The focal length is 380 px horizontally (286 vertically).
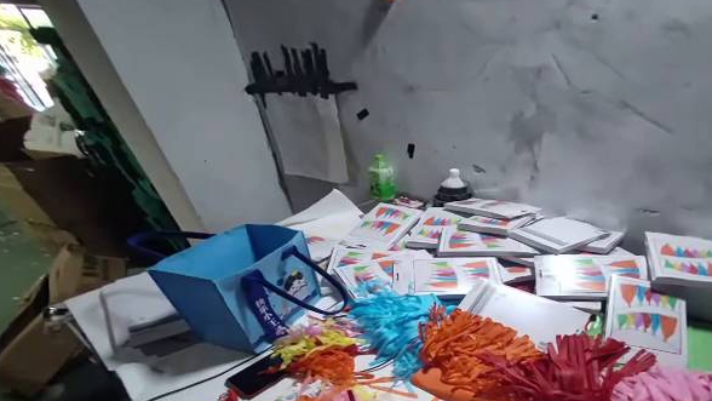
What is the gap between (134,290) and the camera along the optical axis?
1023 millimetres

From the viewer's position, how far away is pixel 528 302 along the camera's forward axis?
739 millimetres

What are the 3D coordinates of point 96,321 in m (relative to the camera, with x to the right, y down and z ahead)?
(-0.591, 0.370, 0.941)

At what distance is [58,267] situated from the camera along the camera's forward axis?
6.897 feet

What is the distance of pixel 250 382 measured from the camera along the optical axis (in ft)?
2.202

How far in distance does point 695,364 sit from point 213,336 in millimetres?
988

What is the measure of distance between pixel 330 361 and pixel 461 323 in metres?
0.274

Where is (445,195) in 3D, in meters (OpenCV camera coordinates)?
(0.294, -0.025, 1.278)

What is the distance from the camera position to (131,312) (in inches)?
36.46

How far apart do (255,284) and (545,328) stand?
1.931 feet

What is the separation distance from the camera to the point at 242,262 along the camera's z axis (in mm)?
866

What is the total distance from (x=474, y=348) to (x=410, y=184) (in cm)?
97.8

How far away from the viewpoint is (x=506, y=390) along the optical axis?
53.6 centimetres

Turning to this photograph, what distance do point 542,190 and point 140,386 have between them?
1.161 meters

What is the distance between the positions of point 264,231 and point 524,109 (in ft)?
2.597

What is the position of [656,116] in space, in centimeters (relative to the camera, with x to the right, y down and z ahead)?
(66.9, -25.4, 84.7)

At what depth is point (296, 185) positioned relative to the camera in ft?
6.860

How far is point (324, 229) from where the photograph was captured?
125.9cm
